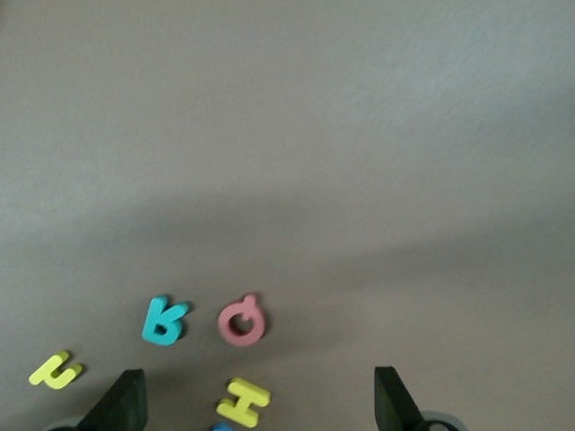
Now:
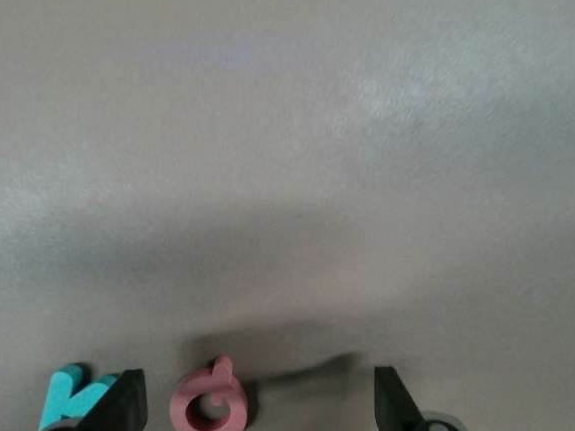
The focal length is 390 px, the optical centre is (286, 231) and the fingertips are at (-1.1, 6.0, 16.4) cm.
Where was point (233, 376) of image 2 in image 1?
[256, 304]
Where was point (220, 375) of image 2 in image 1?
[248, 302]
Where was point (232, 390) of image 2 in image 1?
[256, 311]
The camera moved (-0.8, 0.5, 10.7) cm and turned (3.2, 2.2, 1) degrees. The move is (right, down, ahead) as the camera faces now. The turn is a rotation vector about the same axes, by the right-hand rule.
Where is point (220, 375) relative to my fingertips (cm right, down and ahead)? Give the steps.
Match in image 1: (248, 302)
Lens distortion: small
Without the rotation = (248, 302) rotated by (-3.2, -2.2, -1) degrees = (234, 326)
Disparity in y = 326 - 375 = -49 px
Pixels from centre = 326 - 231 = 95 px
Depth = (focal length * move down - pixels from centre * move ahead) / disparity = (390 * 0.5 - 95 * 10.7) / (-49) = (195 - 1016.5) / (-49) = -821.5 / (-49) = 16.8 cm
Right of the camera = (x - centre x) * depth / focal length = (220 - 286) * 16.8 / 390 = -2.8 cm
Down from the camera = (y - centre y) * depth / focal length = (375 - 231) * 16.8 / 390 = 6.2 cm
From the fingertips = (right, down, depth) - fingertips = (-2.8, 6.2, 16.8) - (-1.1, 6.0, 16.4) = (-1.7, 0.2, 0.4) cm
Would closing now pinch that exact spot? yes
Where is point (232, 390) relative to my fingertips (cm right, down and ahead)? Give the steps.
Match in image 1: (256, 311)
Lens distortion: small
Without the rotation = (256, 311) rotated by (-3.2, -2.2, -1) degrees = (242, 335)
Disparity in y = 335 - 390 = -55 px
Pixels from centre = 335 - 231 = 104 px
Depth = (focal length * move down - pixels from centre * move ahead) / disparity = (390 * 0.5 - 104 * 10.7) / (-55) = (195 - 1112.8) / (-55) = -917.8 / (-55) = 16.7 cm
Right of the camera = (x - centre x) * depth / focal length = (232 - 286) * 16.7 / 390 = -2.3 cm
Down from the camera = (y - centre y) * depth / focal length = (390 - 231) * 16.7 / 390 = 6.8 cm
From the fingertips = (right, down, depth) - fingertips = (-2.3, 6.8, 16.7) - (-1.1, 6.0, 16.4) = (-1.2, 0.8, 0.3) cm
Would closing now pinch that exact spot? yes
